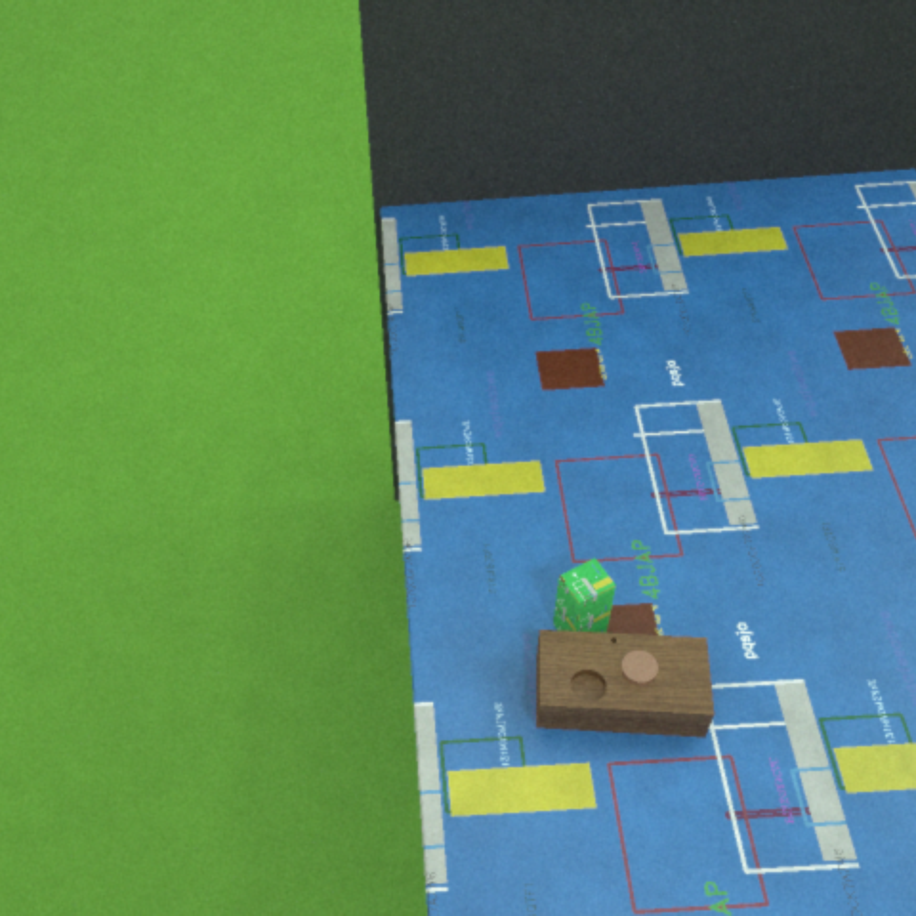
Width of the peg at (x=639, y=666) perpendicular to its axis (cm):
3.4
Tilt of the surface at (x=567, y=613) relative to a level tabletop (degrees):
90
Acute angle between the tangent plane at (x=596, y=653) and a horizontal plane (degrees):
0
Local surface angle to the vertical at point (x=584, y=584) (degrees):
89
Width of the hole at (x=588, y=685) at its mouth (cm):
3.4
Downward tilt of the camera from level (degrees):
52
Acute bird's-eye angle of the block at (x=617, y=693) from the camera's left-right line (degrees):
2
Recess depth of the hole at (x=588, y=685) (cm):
1.1
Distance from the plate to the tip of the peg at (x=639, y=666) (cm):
0.7
